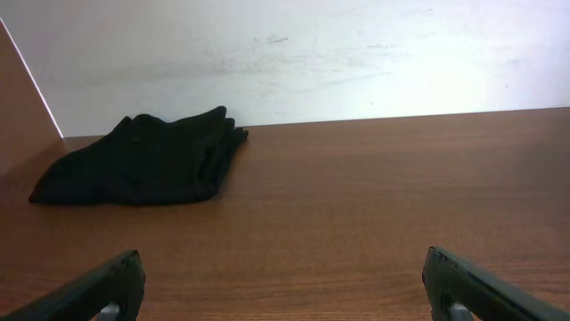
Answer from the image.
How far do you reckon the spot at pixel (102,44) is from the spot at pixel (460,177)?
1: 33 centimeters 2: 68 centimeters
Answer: 2
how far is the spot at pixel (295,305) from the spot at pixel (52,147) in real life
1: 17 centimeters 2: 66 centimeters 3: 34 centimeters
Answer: 2
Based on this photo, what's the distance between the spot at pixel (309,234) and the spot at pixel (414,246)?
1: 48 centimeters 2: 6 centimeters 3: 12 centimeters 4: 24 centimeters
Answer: 3
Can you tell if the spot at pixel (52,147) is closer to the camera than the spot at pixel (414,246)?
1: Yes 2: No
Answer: 2
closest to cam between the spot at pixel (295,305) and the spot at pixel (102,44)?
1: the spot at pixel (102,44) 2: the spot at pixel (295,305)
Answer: 2
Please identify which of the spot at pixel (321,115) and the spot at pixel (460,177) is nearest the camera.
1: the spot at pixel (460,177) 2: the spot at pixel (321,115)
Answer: 1
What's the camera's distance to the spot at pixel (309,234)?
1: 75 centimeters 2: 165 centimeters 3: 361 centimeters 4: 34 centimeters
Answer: 4
